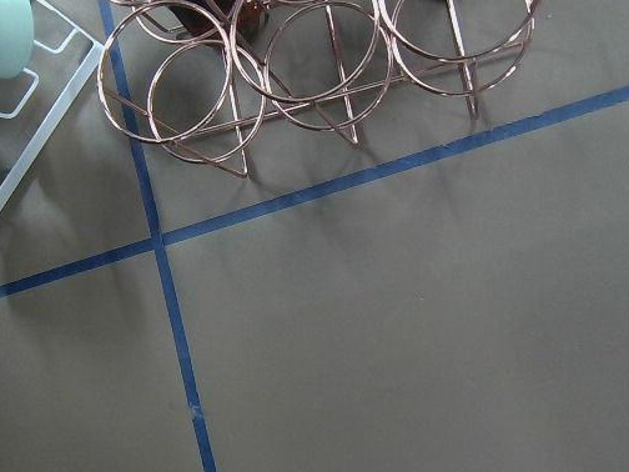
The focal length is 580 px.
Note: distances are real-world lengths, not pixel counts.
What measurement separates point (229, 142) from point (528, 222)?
0.756 feet

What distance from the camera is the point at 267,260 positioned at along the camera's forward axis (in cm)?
43.9

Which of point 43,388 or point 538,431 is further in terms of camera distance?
point 43,388

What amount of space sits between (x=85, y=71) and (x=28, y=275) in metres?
0.18

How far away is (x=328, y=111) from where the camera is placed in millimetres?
435

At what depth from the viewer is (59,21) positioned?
0.50 metres

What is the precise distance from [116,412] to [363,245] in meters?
0.24

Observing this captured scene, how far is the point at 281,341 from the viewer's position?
431 mm

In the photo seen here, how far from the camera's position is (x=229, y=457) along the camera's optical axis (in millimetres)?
434

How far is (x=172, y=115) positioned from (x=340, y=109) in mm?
137

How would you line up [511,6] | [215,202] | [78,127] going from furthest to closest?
[78,127]
[215,202]
[511,6]

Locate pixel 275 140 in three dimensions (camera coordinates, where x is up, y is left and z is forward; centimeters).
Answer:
(7.3, 3.0, 44.5)

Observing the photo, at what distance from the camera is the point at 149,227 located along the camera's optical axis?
18.39 inches

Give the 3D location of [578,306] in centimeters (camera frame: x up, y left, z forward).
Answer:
(-4.7, -17.5, 37.9)

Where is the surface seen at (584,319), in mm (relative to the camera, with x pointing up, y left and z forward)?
(-55, -179, 377)

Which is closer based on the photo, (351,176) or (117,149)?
(351,176)

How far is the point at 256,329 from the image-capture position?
17.19 inches

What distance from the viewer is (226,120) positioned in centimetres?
45.5

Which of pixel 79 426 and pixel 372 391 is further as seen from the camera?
pixel 79 426

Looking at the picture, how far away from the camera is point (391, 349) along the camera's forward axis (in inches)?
16.11

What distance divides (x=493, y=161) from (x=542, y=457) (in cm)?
20.2

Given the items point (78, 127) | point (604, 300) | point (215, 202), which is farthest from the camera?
point (78, 127)

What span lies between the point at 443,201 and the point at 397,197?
33mm
